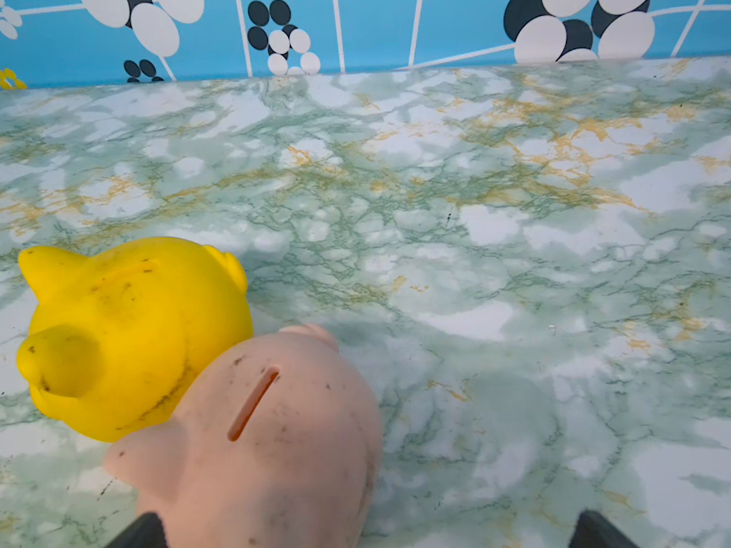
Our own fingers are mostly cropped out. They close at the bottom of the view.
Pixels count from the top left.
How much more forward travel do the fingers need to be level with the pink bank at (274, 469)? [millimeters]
46
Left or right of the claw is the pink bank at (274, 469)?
left
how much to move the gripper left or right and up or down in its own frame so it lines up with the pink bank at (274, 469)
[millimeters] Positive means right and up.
(-31, -31)
